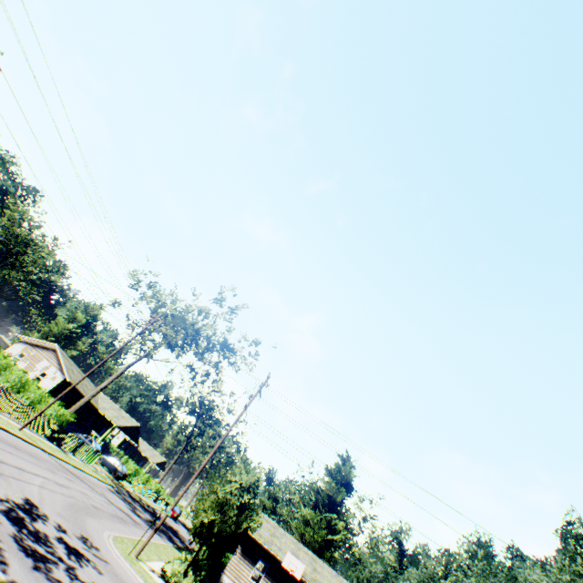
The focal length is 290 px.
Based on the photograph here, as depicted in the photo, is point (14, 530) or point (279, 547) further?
point (279, 547)

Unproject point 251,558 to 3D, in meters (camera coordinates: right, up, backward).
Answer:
(-3.49, -23.56, -25.69)

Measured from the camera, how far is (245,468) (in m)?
17.7

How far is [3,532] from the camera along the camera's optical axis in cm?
788

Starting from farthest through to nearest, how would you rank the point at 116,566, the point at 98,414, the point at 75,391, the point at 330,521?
1. the point at 98,414
2. the point at 75,391
3. the point at 330,521
4. the point at 116,566

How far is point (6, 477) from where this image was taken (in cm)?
1127

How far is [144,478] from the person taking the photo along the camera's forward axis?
5250cm

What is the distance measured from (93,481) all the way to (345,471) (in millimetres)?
31320

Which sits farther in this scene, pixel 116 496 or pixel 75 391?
pixel 75 391

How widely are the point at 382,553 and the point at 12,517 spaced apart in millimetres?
90699

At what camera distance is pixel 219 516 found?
54.5 feet

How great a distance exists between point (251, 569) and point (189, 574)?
13.6 m

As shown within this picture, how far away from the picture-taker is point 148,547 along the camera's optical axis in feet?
61.5

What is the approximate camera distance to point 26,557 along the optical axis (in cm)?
773

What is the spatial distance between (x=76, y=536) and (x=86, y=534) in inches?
55.4

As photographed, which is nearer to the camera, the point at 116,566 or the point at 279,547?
the point at 116,566

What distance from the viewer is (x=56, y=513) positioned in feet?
39.2

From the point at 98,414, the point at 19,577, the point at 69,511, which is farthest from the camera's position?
the point at 98,414

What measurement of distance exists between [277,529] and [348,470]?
14.4 meters

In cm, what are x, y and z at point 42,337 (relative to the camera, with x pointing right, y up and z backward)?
(-6303, -1164, -7375)

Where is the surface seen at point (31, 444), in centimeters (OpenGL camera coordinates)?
(-1702, -999, -1908)

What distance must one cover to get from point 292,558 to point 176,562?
1364 centimetres

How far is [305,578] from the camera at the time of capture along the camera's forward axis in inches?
955
